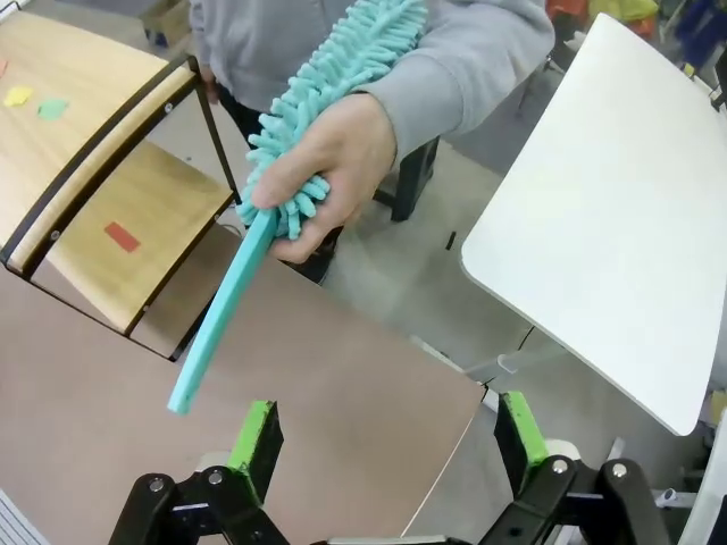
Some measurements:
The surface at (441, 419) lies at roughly 0.539 m from the camera.
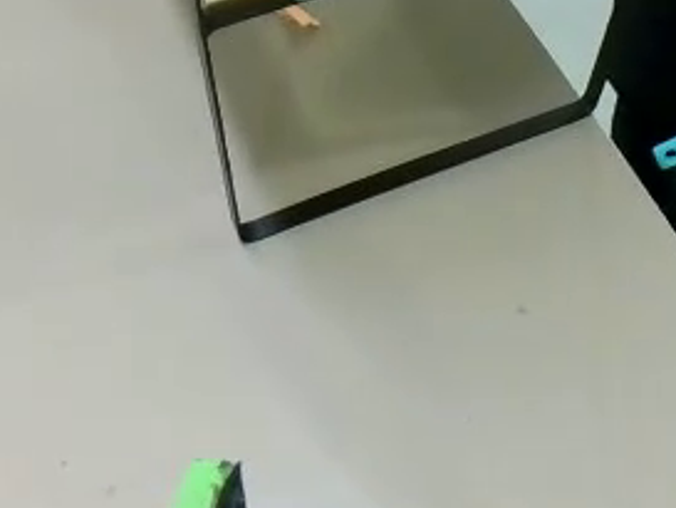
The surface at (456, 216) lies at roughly 0.446 m from the camera.
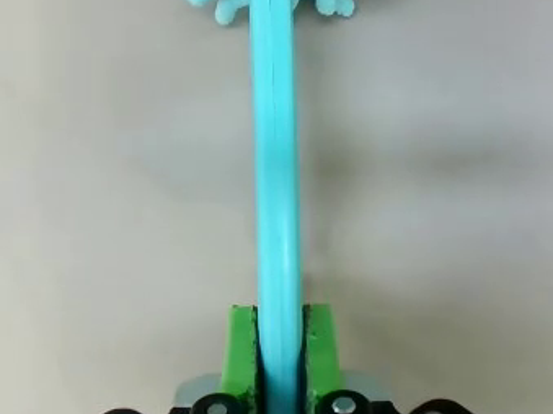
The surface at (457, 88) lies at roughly 0.191 m from the camera.
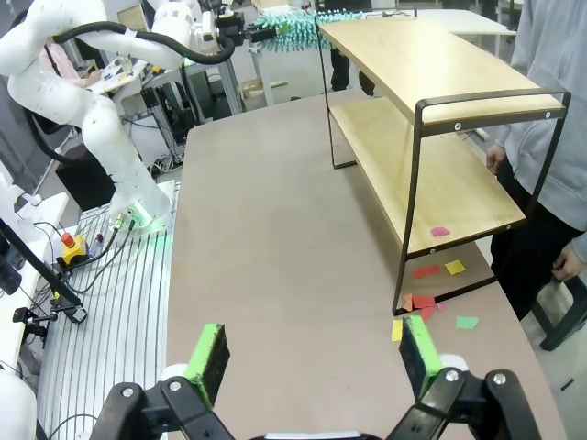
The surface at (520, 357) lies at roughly 0.402 m from the camera.
